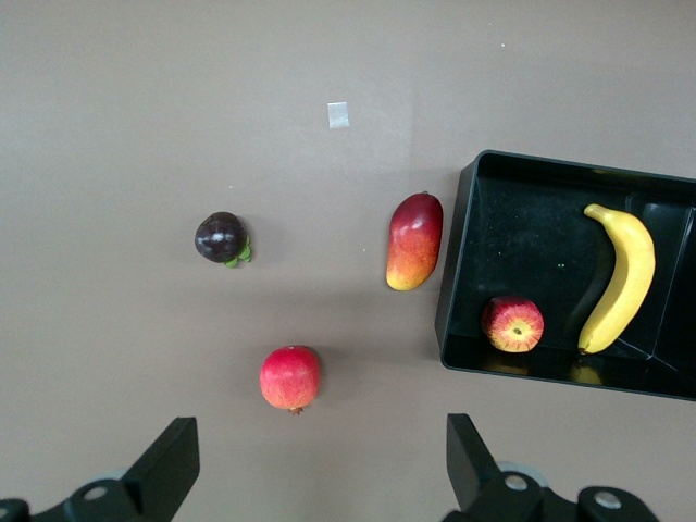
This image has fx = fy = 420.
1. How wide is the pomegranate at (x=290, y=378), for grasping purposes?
approximately 0.075 meters
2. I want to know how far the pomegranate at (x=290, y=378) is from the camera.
approximately 0.511 meters
